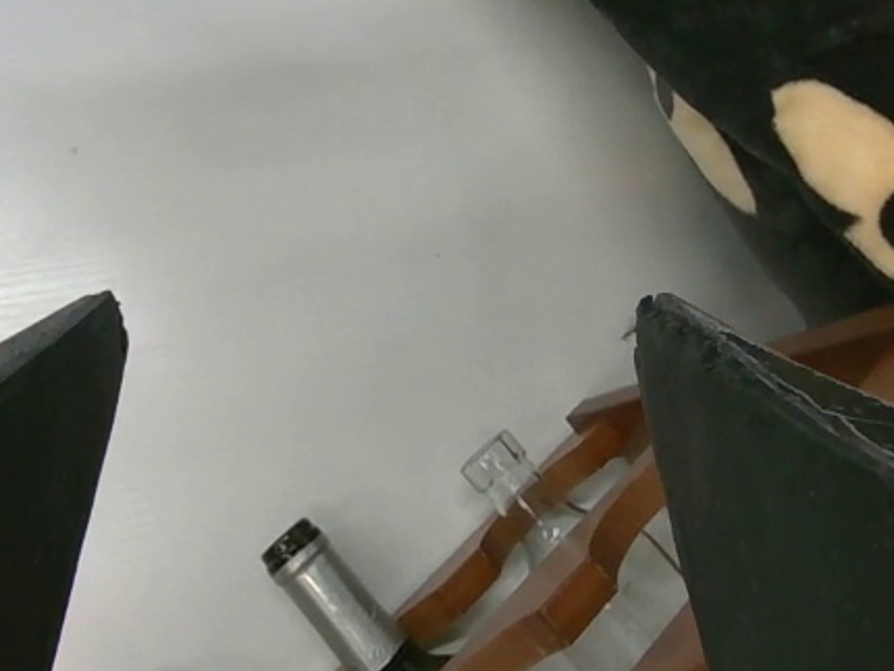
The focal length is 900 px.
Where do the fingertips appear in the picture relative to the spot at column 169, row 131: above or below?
In the picture, the fingertips are below the spot at column 169, row 131.

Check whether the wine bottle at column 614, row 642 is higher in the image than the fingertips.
No.

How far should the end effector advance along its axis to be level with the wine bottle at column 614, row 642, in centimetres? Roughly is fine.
Roughly 3 centimetres ahead of the tips.

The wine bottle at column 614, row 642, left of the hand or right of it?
Right, no doubt.

